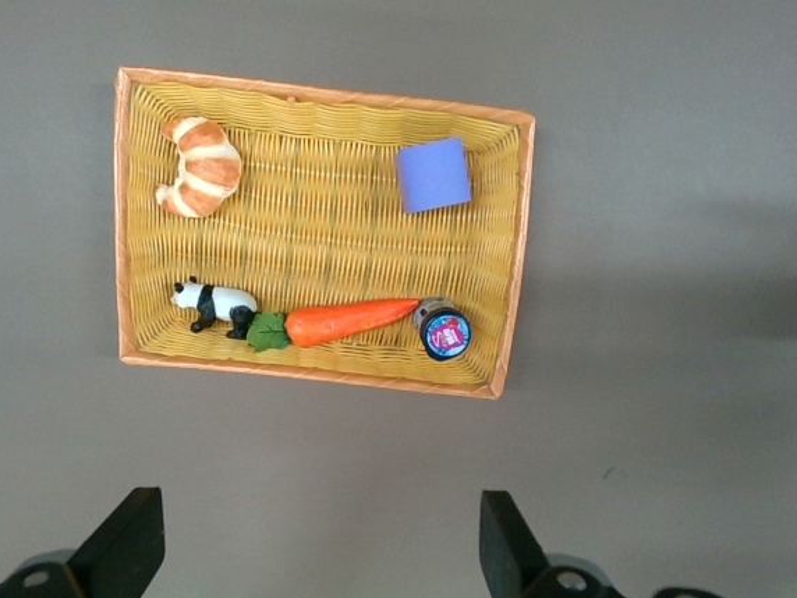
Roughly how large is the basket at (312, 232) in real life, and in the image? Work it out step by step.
Real size ≈ 39.6 cm
Opposite edges: (116, 213), (522, 253)
Apparent size = √((522 - 116)² + (253 - 213)²) = 408 px
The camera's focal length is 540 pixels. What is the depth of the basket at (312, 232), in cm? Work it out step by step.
Depth = focal length × real size / apparent size = 540 × 39.6 / 408 = 52.4 cm
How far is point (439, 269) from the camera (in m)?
0.590
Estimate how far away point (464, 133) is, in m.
0.534
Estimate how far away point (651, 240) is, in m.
0.594
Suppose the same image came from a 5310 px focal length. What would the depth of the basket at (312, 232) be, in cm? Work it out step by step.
Depth = focal length × real size / apparent size = 5310 × 39.6 / 408 = 515.4 cm
